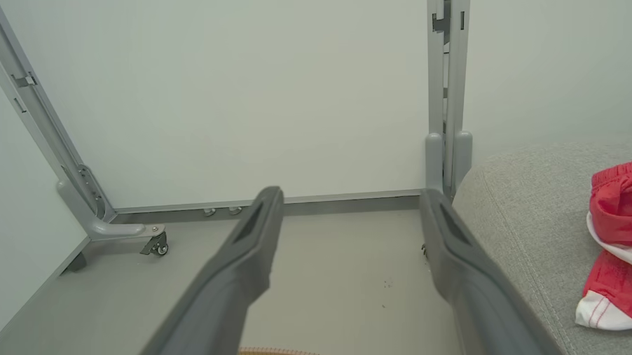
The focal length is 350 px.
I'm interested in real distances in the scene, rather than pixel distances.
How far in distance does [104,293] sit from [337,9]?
0.888 m

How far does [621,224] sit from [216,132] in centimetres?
82.2

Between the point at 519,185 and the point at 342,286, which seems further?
the point at 342,286

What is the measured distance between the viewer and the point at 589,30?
63.9 cm

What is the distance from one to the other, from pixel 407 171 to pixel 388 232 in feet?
0.546

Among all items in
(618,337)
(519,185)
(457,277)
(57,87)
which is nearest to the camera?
(457,277)

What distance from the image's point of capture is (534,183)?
0.407 metres

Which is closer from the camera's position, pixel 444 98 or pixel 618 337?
pixel 618 337

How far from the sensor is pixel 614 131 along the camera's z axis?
0.730 metres

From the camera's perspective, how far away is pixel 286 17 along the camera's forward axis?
724 mm

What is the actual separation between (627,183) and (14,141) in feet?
3.526

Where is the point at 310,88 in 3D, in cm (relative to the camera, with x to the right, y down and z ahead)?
(-1.3, -20.5, 79.7)

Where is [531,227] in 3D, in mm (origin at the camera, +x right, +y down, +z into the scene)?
(234, 55, 359)

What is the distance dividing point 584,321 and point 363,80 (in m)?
0.621

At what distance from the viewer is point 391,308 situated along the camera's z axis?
0.699 m

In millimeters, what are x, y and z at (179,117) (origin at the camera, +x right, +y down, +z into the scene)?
(-343, -150, 888)

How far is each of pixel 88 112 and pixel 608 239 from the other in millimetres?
1082

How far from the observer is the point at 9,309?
0.749 metres

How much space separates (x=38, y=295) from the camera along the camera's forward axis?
0.818 metres

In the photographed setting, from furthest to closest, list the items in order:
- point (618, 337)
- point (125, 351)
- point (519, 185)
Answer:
point (125, 351)
point (519, 185)
point (618, 337)

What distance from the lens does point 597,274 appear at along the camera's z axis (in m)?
0.280

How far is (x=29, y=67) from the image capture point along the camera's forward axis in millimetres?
872

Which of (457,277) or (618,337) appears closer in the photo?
(457,277)
